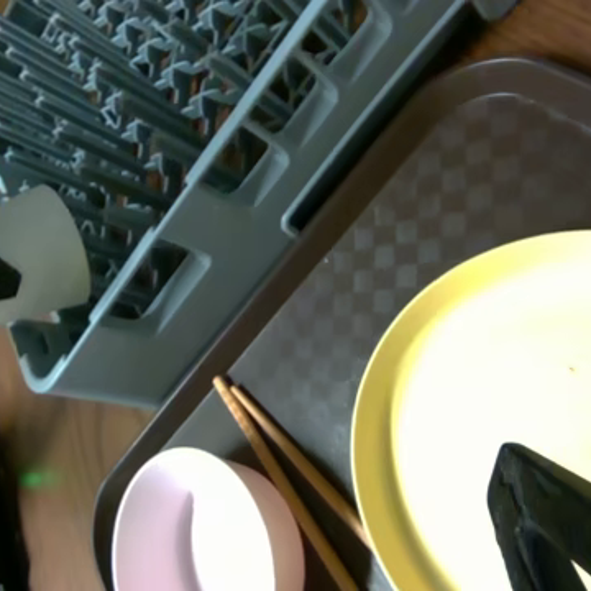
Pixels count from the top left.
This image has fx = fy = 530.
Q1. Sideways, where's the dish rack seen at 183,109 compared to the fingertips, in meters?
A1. Left by 0.031 m.

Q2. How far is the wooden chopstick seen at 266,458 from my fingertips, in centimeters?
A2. 22.6 cm.

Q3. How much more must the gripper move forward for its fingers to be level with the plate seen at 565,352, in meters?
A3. 0.123 m.

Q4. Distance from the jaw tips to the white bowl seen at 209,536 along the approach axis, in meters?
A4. 0.166 m.

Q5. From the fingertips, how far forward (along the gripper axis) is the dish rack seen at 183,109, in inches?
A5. 14.2 in.

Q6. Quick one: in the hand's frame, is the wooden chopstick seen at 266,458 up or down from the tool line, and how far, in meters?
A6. Down by 0.146 m.

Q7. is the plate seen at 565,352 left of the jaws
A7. Nope.

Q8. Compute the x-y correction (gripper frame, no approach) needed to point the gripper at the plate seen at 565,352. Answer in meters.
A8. Right by 0.146 m and down by 0.045 m.

